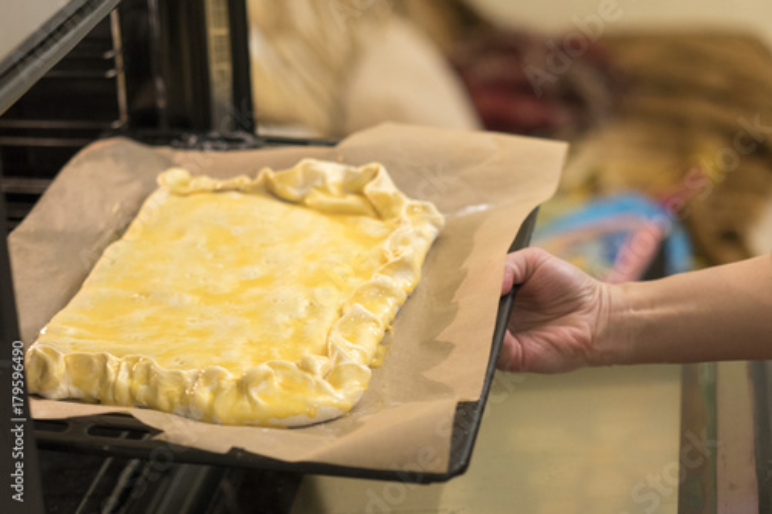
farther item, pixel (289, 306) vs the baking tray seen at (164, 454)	Pixel (289, 306)
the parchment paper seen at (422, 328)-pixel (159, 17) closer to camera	The parchment paper seen at (422, 328)
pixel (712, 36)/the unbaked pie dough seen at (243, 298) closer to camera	The unbaked pie dough seen at (243, 298)
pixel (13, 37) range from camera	841 mm
